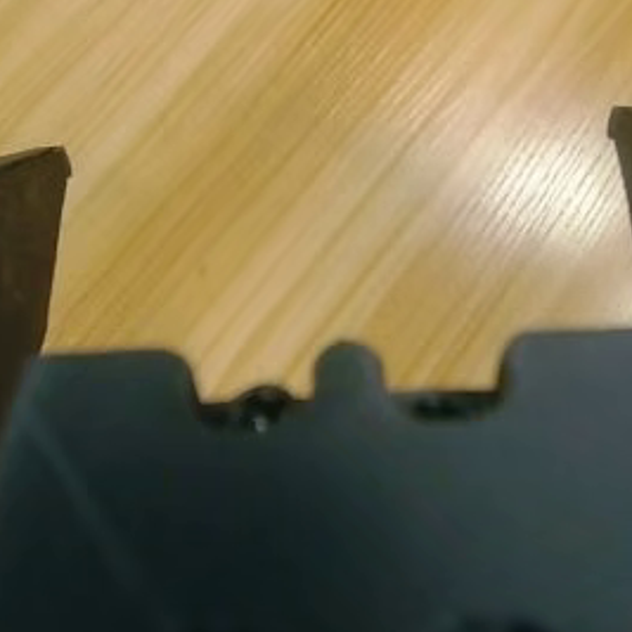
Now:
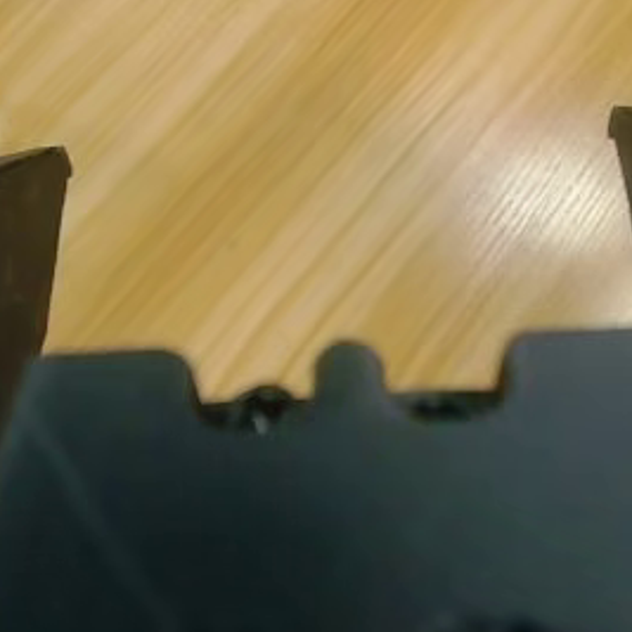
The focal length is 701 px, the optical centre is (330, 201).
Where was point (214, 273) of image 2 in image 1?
[184, 302]
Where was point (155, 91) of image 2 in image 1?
[115, 102]
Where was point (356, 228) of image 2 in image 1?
[338, 249]
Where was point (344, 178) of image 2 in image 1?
[324, 194]
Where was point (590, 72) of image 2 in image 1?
[589, 70]
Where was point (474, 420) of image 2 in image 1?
on the gripper
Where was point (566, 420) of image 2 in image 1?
on the gripper
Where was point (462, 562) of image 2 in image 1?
on the gripper
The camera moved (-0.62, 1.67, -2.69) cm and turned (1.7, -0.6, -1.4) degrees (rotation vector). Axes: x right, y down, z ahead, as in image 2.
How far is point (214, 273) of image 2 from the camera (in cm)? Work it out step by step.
Match in image 1: (184, 302)
Lens distortion: small
With the camera's turn undone = (184, 302) rotated by (-1.7, 0.6, 1.4) degrees = (188, 320)
Shift in y = 320 - 273 = 47 px
Pixels from centre = 320 - 201 = 119 px
Depth = (focal length * move down - pixels from centre * move ahead) / shift = (701 * 1.67 - 119 * (-2.69)) / 47 = (1170.67 - (-320.11)) / 47 = 1490.78 / 47 = 31.7 cm
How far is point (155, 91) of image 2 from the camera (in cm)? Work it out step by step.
Match in image 1: (115, 102)
Lens distortion: small
With the camera's turn undone = (115, 102) rotated by (-1.7, 0.6, 1.4) degrees = (126, 118)
Shift in x = 126 - 155 = -29 px
Pixels from centre = 126 - 330 = -204 px
Depth = (focal length * move right - pixels from centre * move ahead) / shift = (701 * (-0.62) - (-204) * (-2.69)) / (-29) = (-434.62 - 548.76) / (-29) = -983.38 / (-29) = 33.9 cm
